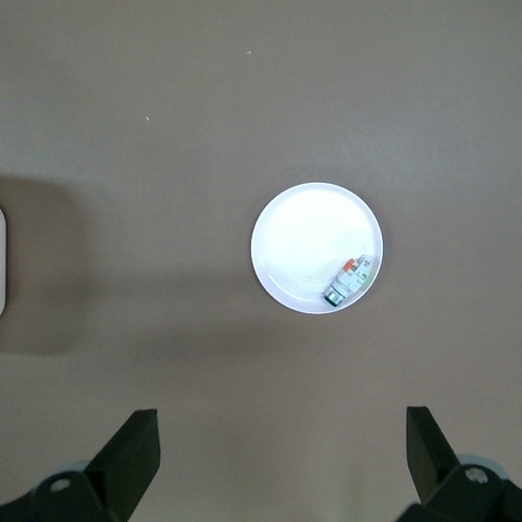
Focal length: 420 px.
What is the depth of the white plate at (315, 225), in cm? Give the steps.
True size: about 18.4 cm
Edges: (251, 248), (382, 248)
Size in the image = 382 - 251 = 131 px
Distance from the camera = focal length * true size / size in the image = 420 * 18.4 / 131 = 59.0 cm
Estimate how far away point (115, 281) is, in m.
0.61
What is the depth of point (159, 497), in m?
0.65
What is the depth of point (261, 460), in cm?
64.7
